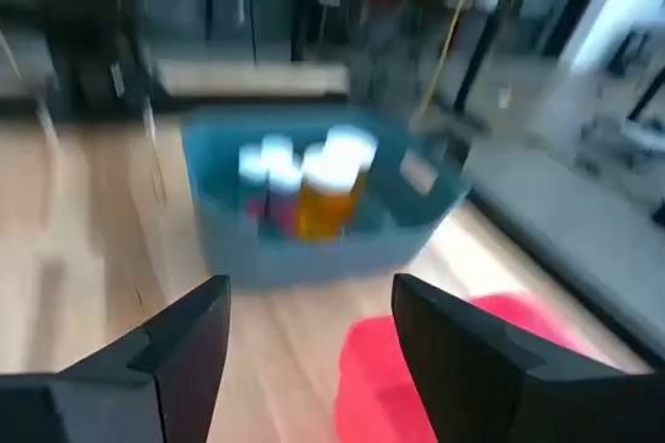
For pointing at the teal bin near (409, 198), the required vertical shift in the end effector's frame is down.
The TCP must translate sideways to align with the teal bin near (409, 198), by 4 inches to the right.
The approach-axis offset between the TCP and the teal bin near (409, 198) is 10 inches.
